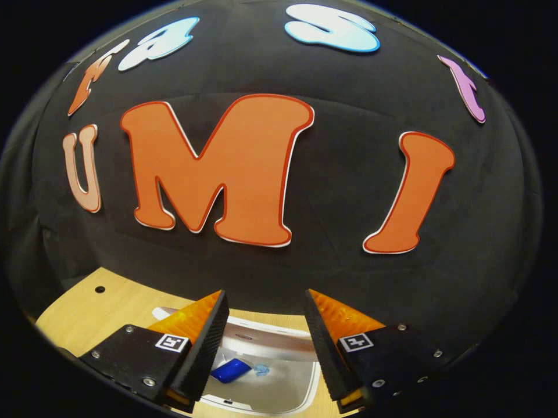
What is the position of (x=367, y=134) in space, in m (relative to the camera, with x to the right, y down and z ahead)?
(0.137, -0.129, 0.245)

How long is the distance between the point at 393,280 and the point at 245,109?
0.54m

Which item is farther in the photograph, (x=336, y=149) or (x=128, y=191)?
(x=128, y=191)

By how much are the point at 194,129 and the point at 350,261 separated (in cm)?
40.3

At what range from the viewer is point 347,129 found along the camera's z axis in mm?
243

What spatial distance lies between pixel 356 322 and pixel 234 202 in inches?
10.30

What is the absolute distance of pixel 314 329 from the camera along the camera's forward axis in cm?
9.5

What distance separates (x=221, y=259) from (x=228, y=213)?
136 mm

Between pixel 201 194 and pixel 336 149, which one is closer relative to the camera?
pixel 336 149

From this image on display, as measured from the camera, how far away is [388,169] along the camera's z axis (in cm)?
26.7

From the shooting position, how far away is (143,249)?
394 millimetres

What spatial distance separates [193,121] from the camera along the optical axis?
0.24 m

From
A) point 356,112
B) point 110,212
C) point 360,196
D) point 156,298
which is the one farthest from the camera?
point 156,298

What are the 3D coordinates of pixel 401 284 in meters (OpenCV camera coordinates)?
(0.351, 0.235, 0.403)

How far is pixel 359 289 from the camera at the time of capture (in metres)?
0.41

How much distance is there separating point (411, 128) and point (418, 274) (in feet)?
1.39

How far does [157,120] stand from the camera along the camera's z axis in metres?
0.23

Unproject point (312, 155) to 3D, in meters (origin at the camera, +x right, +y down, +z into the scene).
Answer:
(0.050, -0.089, 0.266)

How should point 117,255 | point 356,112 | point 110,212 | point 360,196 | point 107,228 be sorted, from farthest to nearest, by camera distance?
1. point 117,255
2. point 107,228
3. point 110,212
4. point 360,196
5. point 356,112

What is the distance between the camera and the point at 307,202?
30.2 centimetres

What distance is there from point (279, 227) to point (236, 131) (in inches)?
7.53

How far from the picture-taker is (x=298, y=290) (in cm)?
41.6

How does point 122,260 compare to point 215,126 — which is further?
point 122,260
